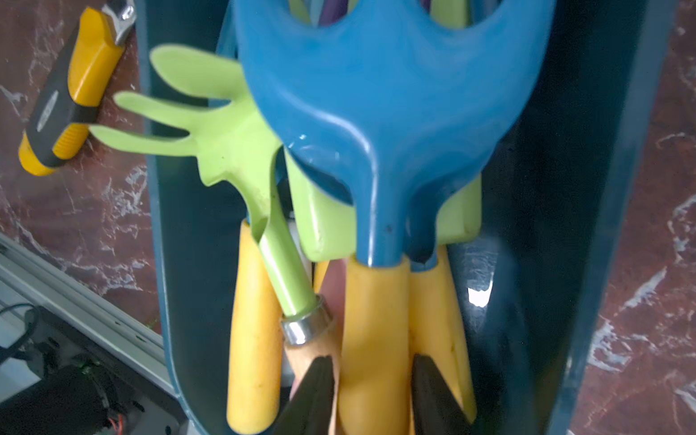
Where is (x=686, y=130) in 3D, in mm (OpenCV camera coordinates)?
(135, -32, 109)

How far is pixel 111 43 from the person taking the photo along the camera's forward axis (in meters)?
0.20

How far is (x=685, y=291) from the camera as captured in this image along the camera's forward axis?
0.12 metres

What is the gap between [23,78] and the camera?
0.861 ft

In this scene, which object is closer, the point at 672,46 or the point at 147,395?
the point at 672,46

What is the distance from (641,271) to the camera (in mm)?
126

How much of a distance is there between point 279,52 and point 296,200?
51 millimetres

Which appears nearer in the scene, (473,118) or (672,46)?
(473,118)

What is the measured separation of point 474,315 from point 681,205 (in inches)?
3.84

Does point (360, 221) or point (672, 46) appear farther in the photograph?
point (672, 46)

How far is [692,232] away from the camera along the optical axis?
116mm

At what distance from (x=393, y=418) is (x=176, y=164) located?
0.12 m

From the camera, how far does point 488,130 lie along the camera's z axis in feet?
0.24

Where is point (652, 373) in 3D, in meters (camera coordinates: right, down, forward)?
(0.142, 0.068, 0.134)

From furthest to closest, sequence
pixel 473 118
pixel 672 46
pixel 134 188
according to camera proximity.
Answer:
1. pixel 134 188
2. pixel 672 46
3. pixel 473 118

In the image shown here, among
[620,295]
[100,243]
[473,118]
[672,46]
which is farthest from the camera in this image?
[100,243]

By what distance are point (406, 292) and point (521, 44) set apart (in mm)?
63

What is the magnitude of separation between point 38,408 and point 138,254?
0.13 meters

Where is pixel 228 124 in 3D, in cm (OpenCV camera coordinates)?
(-4.3, -3.2, 11.3)

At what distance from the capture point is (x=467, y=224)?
0.355ft

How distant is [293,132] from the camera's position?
3.00 inches

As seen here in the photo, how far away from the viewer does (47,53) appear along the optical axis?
24.4cm
